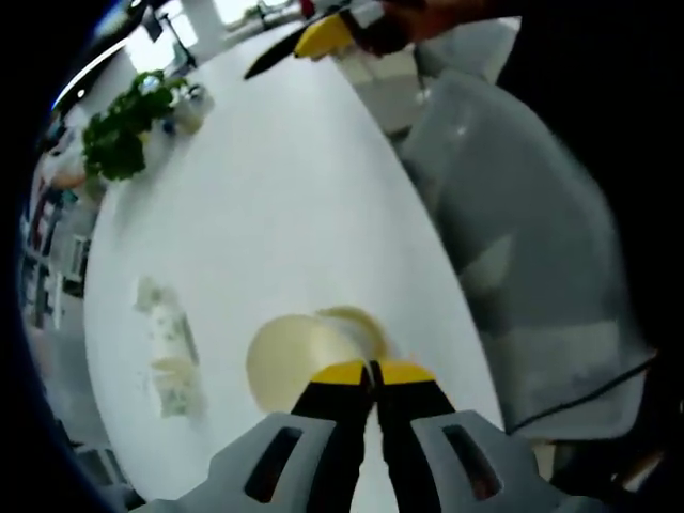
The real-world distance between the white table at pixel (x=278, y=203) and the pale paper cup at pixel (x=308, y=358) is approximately 26 centimeters.
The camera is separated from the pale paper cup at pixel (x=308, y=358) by 10 centimeters.
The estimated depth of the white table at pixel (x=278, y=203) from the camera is 30 centimeters.
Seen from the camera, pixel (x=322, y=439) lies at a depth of 5 centimeters.
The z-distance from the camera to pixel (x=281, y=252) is 28 centimeters.
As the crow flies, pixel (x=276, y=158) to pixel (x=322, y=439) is 38 centimeters.
